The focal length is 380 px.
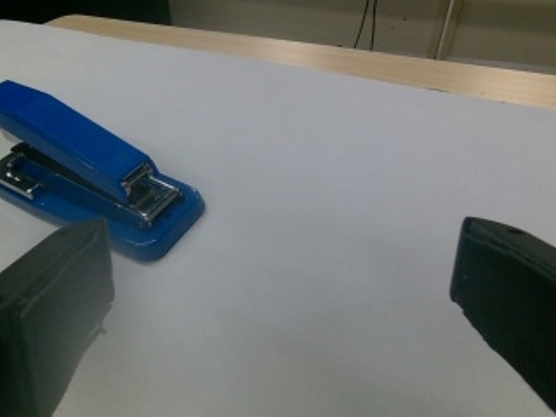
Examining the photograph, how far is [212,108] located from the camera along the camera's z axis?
0.923 ft

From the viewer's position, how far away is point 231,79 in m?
0.316

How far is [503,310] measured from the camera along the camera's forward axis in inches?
3.23

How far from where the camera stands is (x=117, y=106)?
0.291m

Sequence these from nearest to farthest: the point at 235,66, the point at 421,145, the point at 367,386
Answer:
the point at 367,386
the point at 421,145
the point at 235,66

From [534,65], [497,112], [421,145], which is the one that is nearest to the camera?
[421,145]

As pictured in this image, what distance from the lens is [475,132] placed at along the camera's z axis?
0.246 metres

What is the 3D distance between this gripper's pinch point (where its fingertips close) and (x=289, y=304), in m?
0.059

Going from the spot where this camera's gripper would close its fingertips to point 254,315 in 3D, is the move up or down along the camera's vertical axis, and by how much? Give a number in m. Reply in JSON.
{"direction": "down", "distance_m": 0.036}

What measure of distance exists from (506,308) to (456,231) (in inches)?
4.49

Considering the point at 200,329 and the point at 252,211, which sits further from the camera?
the point at 252,211

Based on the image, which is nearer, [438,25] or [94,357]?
[94,357]

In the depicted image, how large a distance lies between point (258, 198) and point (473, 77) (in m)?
0.251

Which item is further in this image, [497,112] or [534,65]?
[534,65]

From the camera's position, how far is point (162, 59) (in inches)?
13.80

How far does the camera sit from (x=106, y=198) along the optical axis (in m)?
0.183

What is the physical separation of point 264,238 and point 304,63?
252 millimetres

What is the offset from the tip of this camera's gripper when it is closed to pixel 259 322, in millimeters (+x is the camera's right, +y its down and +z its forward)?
(-7, 39, 43)

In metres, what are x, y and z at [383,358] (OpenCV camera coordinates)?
(0.039, 0.056, 0.144)

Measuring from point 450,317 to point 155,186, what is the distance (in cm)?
14.6

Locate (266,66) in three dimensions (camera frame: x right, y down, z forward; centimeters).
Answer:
(-1.1, -12.4, 32.9)

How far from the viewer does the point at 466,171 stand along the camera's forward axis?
220mm

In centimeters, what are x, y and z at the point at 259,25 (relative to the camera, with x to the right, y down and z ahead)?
(-7.2, -70.3, 144.0)

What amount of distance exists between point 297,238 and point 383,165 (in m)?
0.075

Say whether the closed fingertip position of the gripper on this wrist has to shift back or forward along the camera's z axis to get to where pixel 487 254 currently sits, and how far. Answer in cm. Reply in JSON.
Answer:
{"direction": "back", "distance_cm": 2.8}

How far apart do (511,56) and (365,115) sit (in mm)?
1239

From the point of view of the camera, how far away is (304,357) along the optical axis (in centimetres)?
14.5
